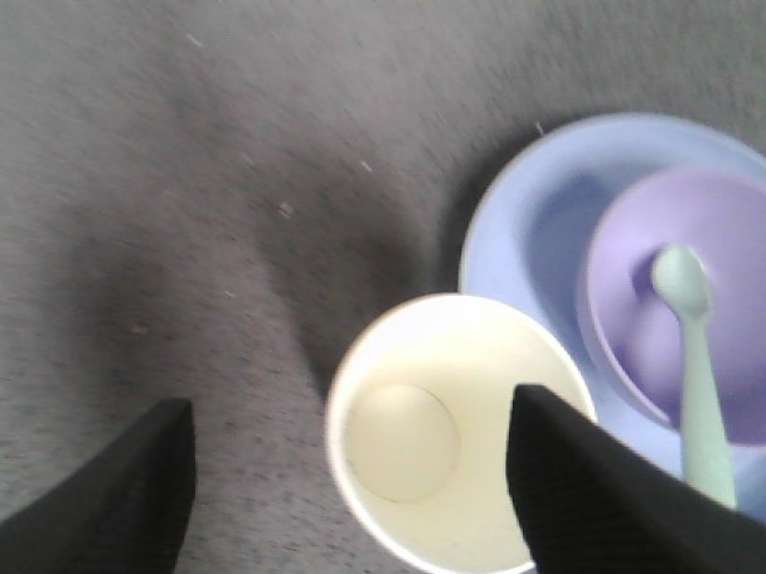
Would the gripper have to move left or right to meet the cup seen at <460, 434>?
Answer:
right
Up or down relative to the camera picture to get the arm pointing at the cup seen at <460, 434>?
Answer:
down
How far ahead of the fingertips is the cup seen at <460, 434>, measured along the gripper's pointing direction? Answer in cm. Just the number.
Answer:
16.2
